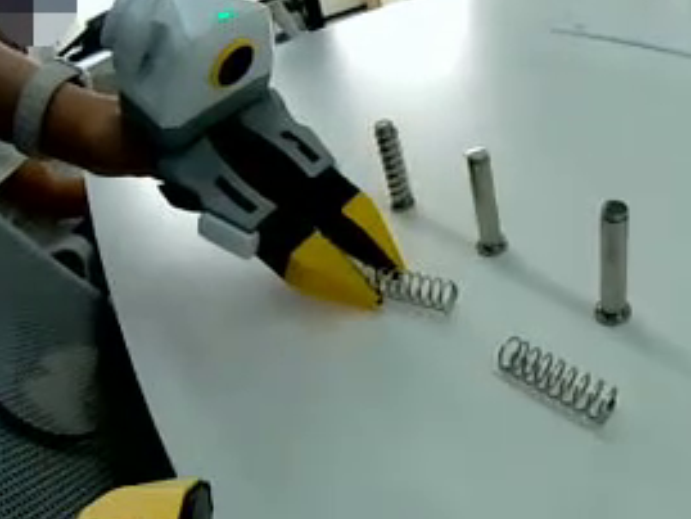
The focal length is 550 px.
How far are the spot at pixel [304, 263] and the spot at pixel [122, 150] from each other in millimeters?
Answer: Around 122 mm, point to point.
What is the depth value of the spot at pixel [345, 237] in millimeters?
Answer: Maybe 284 mm.
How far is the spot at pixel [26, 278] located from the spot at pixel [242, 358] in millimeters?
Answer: My estimate is 168 mm.
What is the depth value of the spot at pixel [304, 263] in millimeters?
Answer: Its depth is about 260 mm.
